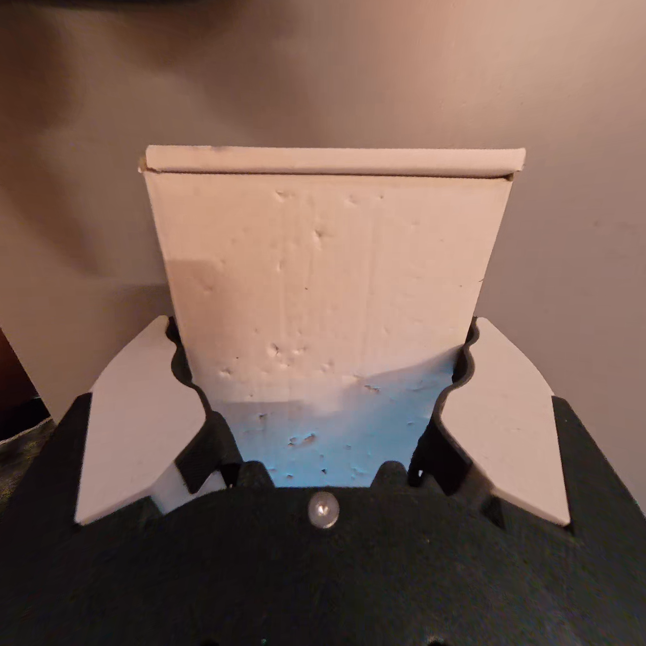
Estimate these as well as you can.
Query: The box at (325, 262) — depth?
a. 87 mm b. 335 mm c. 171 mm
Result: a
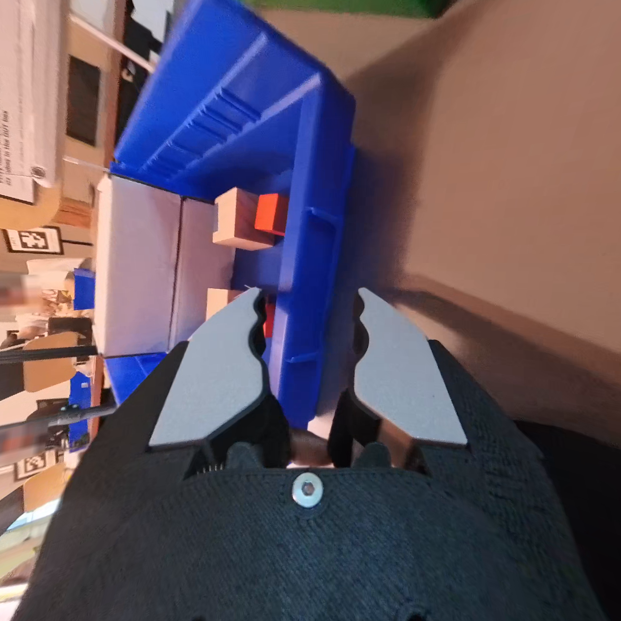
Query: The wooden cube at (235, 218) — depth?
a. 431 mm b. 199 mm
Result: b
